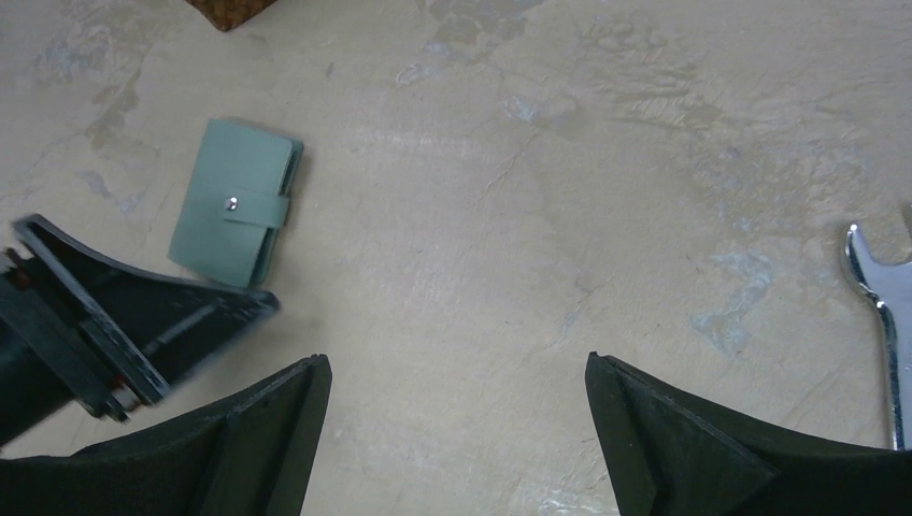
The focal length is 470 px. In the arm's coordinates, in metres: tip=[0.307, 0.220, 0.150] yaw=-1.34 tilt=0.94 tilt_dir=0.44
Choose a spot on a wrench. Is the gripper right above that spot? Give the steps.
Wrench: at (884, 280)
Where the gripper would land: (520, 362)
Error right in the image: about 0.186 m
Error up in the image: about 0.040 m
Image right, in the arm's axes = (cos(yaw), sin(yaw)) = (cos(-1.34), sin(-1.34)) = (0.229, -0.973)
Image up, in the arm's axes = (-sin(yaw), cos(yaw)) = (0.973, 0.229)
Move = error right * image right + error up * image up = 0.186 * (0.229, -0.973) + 0.040 * (0.973, 0.229) = (0.082, -0.172) m
Goal = tip + move = (0.307, 0.220) + (0.082, -0.172) = (0.389, 0.048) m
Distance to move = sqrt(0.082^2 + (-0.172)^2) = 0.191 m
Lined up (within 0.02 m)? 0.191 >= 0.02, so no
